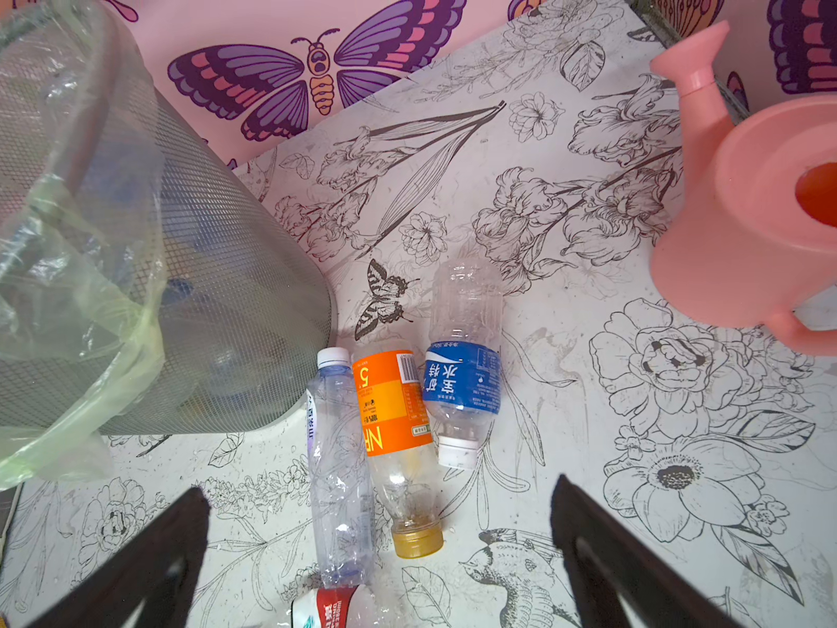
[request] I'm trying to aim at the pink watering can at (781, 218) — tell me the sideways and up/down shift. Measure in inches. Reply in plain English.
[reply] Jog 8.4 in to the right and 1.7 in up.
[request] distance from camera to the pink watering can at (781, 218)? Measure in inches. Reply in plain English.
[reply] The camera is 7.5 in from the pink watering can at (781, 218).
